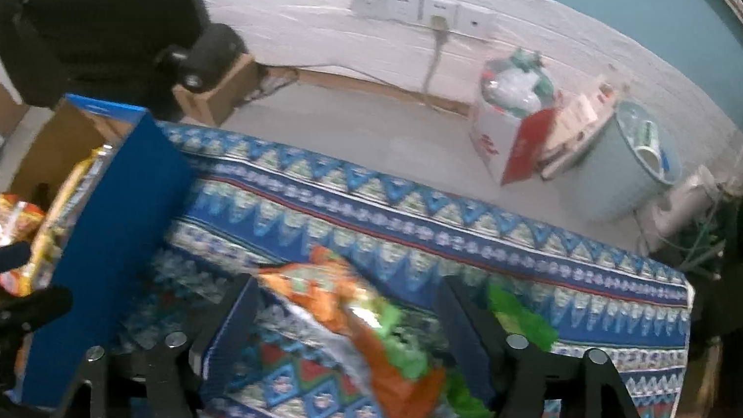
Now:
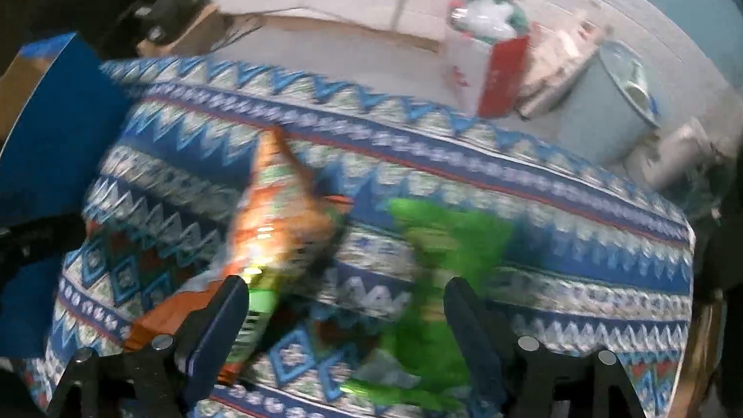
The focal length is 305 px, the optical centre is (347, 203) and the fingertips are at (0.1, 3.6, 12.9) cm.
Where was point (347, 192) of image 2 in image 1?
[384, 275]
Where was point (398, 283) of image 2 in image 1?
[428, 350]
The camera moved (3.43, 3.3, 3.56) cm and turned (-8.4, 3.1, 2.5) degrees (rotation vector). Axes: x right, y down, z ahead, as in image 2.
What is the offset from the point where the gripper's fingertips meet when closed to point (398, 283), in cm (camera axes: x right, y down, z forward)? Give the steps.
Match in image 1: (428, 350)
Lens distortion: too large to triangulate
Depth ≈ 20.3 cm
Right of the camera ≈ 3.5 cm
Down from the camera ≈ 5.5 cm
From the fingertips = (right, down, depth) - fingertips = (3.5, 5.5, 20.3) - (0.1, 3.6, 12.9) = (3.4, 1.9, 7.4) cm
Would closing now pinch that exact spot? no
